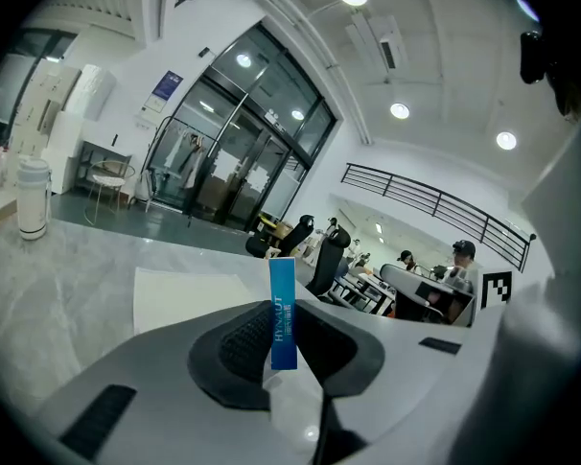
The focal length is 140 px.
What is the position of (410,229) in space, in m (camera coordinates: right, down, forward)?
(3.294, -0.071, 3.364)

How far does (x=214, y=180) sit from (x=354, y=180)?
4.04m

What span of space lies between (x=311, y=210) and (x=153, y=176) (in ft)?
13.05

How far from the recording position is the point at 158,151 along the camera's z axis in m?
1.67

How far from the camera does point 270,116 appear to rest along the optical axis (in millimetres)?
2564

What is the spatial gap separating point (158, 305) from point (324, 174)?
453.4 centimetres

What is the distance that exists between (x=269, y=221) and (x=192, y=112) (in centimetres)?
296.8

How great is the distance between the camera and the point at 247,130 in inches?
98.84

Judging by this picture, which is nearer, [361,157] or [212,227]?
[212,227]

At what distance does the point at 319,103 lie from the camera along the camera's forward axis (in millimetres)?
3176

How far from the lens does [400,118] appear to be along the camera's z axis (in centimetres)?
294.9

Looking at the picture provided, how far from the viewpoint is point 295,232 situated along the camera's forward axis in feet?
6.35

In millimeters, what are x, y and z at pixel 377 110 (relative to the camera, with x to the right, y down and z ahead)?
(2619, -3593, 3201)

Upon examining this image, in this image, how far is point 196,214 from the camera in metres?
2.60

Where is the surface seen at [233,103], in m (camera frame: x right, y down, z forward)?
(-1.046, -2.452, 2.065)

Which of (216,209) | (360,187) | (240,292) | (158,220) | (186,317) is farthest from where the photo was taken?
(360,187)

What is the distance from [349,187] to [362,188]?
42.7 centimetres

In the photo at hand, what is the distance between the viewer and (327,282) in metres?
1.28

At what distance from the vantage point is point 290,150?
3356mm

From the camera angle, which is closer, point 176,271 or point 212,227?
point 176,271

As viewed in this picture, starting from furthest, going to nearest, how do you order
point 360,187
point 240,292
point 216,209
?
point 360,187 > point 216,209 > point 240,292

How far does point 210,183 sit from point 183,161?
658mm

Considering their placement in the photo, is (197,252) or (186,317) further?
(197,252)
